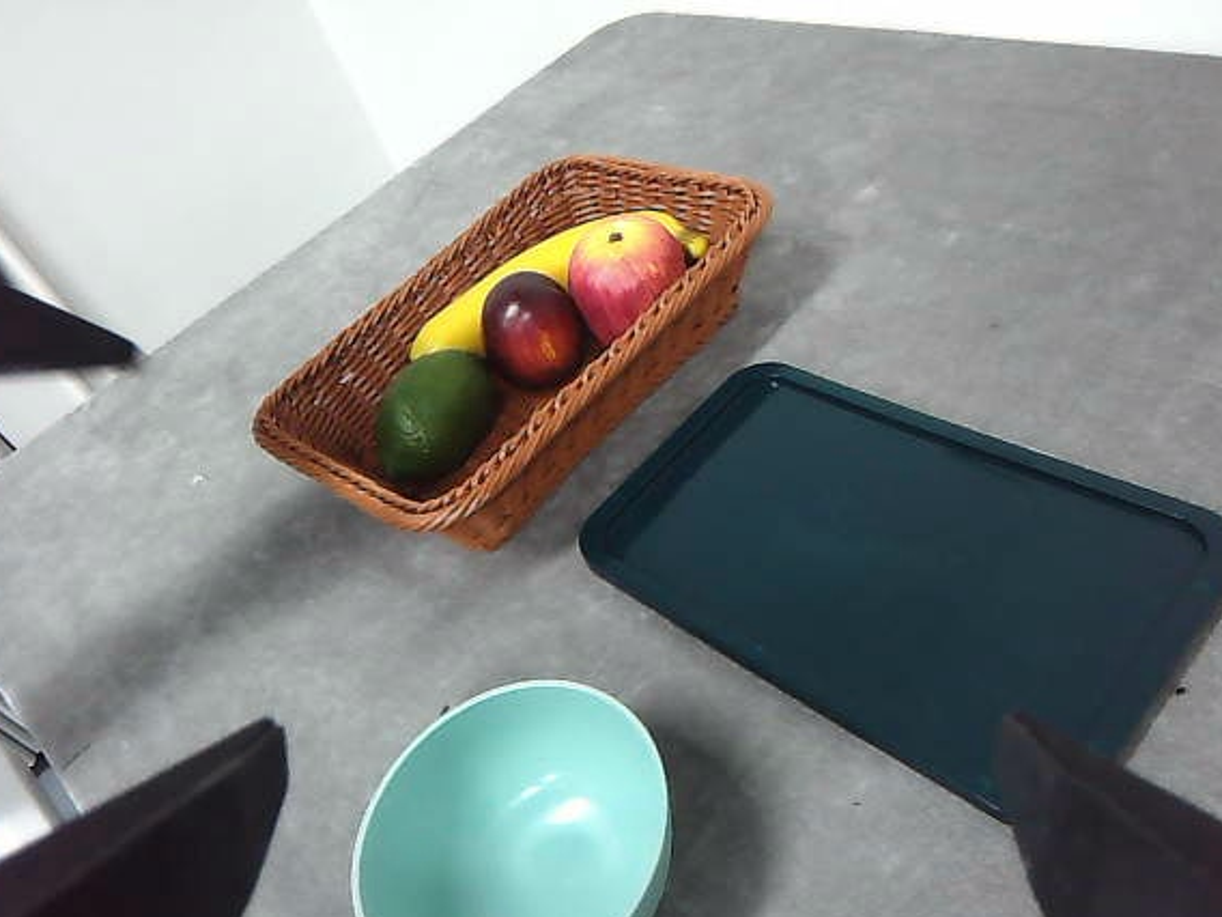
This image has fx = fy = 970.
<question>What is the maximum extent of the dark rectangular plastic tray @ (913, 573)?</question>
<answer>About 11 inches</answer>
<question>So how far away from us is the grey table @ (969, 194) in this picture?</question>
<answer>About 24 inches</answer>
